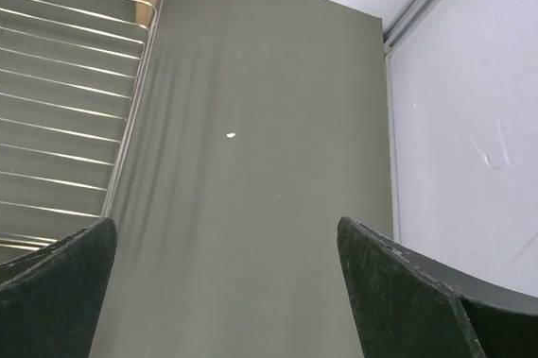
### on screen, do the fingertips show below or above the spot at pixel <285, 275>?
Above.

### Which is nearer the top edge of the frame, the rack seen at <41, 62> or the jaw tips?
The rack seen at <41, 62>.

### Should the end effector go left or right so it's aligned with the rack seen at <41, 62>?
Left.

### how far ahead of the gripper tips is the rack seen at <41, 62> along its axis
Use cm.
~31.3cm.

